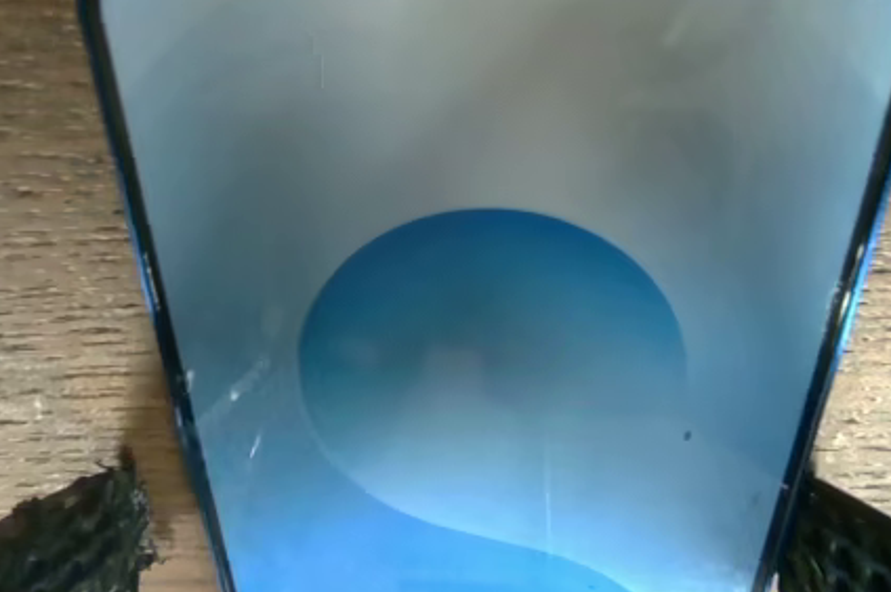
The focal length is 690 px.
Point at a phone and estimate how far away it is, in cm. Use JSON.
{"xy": [507, 120], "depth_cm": 6.3}
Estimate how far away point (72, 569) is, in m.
0.076
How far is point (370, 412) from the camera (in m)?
0.079
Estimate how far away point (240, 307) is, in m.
0.074
